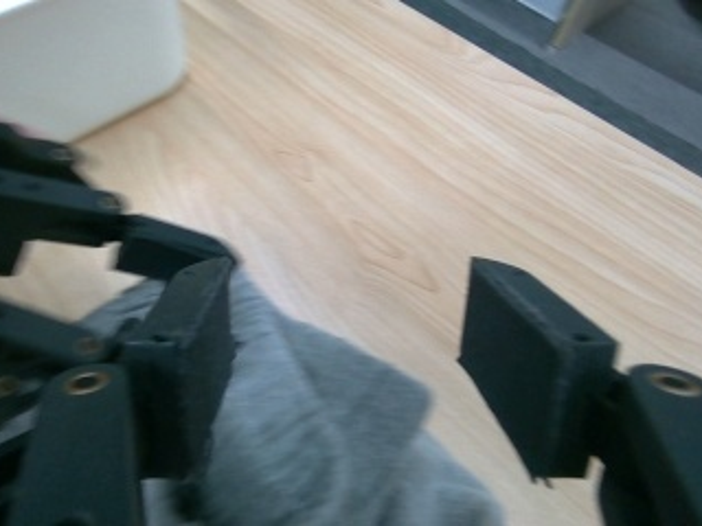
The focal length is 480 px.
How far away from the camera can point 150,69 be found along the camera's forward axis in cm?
28.5

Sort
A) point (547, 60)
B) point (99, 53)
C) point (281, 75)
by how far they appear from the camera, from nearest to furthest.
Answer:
1. point (99, 53)
2. point (281, 75)
3. point (547, 60)

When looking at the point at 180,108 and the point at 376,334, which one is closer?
the point at 376,334

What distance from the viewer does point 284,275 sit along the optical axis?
250 millimetres

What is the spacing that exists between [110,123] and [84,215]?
18.4 cm

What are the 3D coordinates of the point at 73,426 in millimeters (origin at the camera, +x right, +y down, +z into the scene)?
(-34, 20, 56)

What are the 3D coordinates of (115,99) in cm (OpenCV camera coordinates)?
(-14.5, -10.1, 28.0)

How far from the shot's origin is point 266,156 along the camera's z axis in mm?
293

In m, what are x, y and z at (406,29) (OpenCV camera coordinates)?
(0.043, -0.182, 0.376)

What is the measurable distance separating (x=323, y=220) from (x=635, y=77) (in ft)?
4.625

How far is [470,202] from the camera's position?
0.288 m

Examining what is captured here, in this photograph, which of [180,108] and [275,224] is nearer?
[275,224]

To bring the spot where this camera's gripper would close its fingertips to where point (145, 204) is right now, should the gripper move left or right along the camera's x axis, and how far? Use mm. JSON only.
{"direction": "left", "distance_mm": 117}

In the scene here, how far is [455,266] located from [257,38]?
9.15 inches

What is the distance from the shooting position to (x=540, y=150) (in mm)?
317

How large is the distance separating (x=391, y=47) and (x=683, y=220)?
0.224 m

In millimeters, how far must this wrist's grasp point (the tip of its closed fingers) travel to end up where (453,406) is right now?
135

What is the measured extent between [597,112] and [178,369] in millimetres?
1413

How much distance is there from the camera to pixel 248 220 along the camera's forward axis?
0.875 feet

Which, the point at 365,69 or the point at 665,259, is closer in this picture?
the point at 665,259

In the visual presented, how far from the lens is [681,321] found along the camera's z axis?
260 millimetres

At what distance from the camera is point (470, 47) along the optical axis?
0.370 meters

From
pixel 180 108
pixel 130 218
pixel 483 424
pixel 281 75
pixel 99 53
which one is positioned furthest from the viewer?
pixel 281 75

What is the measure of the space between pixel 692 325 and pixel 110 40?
13.53 inches

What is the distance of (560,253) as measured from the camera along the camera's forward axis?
0.904 ft

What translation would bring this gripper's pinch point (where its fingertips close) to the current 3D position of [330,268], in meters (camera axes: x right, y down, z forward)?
(-0.010, -0.003, 0.143)

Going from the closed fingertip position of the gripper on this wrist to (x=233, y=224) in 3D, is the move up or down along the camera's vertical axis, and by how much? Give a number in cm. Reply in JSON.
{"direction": "up", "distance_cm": 2.8}
